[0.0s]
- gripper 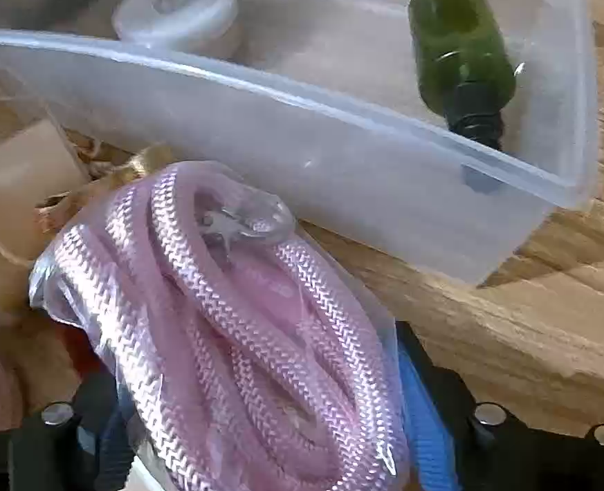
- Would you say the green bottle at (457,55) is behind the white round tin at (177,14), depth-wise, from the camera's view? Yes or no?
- No.
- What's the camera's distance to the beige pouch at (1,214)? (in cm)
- Around 11.4 centimeters.
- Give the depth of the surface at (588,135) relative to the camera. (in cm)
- It's about 7.9 centimeters away.
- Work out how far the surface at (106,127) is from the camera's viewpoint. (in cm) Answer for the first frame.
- Roughly 16.7 centimeters from the viewpoint.
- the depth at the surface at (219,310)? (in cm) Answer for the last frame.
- Looks like 9.6 centimeters.
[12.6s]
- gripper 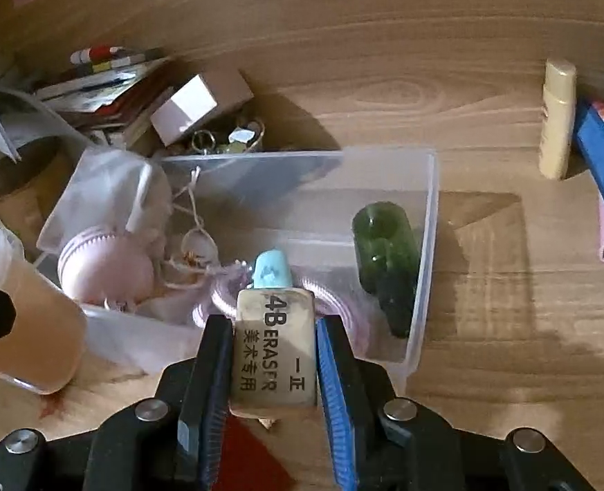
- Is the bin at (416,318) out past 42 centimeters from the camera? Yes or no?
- No.
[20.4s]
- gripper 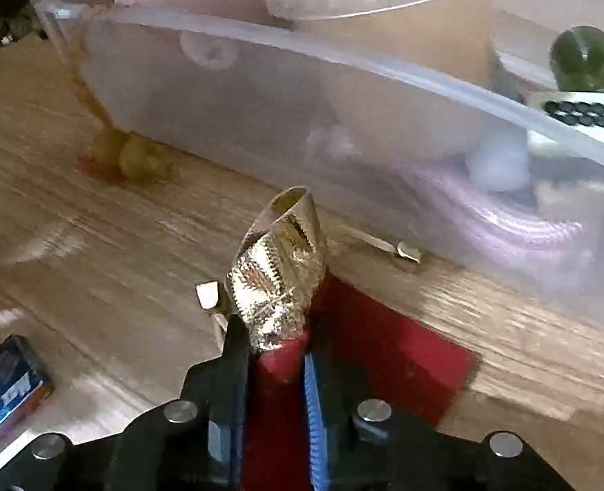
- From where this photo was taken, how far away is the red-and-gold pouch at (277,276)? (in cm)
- 10.4 centimeters.
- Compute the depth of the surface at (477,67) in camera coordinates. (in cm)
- Approximately 10.3 centimeters.
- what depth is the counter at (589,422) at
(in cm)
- It's 11.1 centimeters away.
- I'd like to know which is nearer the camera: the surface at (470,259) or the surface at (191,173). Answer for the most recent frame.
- It looks like the surface at (470,259) is nearer.
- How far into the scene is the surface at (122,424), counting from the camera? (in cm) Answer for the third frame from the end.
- Somewhere near 7.7 centimeters.
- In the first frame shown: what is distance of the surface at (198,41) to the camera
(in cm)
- 17.8 centimeters, roughly.
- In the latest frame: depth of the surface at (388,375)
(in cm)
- Roughly 12.4 centimeters.
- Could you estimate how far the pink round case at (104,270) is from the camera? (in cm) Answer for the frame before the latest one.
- The camera is 23.3 centimeters from the pink round case at (104,270).
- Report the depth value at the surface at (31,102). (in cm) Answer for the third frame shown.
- It's about 21.5 centimeters away.
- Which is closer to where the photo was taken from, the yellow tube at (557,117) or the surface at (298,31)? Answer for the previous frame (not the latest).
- The yellow tube at (557,117) sits closer.
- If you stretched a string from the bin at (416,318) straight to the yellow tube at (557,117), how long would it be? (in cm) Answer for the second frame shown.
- The distance is about 22.7 centimeters.
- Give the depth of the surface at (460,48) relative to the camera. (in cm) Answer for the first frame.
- I'd estimate 13.9 centimeters.
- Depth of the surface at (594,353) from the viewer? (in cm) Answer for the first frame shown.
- Roughly 12.6 centimeters from the viewpoint.
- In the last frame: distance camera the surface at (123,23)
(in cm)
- 12.0 centimeters from the camera.
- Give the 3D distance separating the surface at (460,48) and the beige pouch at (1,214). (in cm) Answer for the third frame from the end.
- Estimated: 17.2 centimeters.
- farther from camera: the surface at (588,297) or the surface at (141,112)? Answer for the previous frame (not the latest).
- That would be the surface at (141,112).
